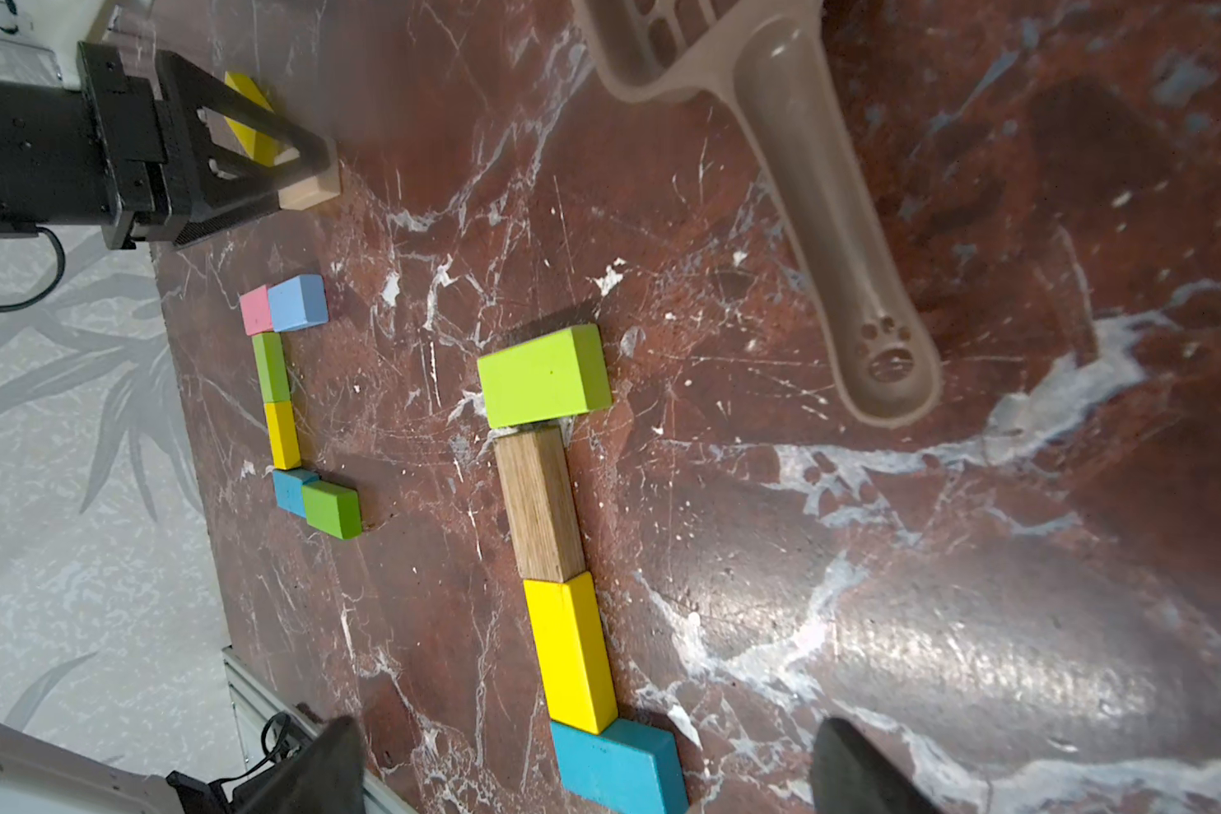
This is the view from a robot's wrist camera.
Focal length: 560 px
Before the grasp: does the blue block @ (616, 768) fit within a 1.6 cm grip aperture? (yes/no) No.
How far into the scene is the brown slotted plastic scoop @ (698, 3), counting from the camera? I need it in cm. 16.5 cm.
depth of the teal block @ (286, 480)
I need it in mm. 431 mm.
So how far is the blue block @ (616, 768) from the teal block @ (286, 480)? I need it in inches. 13.0 in.
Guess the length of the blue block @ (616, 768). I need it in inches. 2.4 in.
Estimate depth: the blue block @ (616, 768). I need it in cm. 22.5 cm.
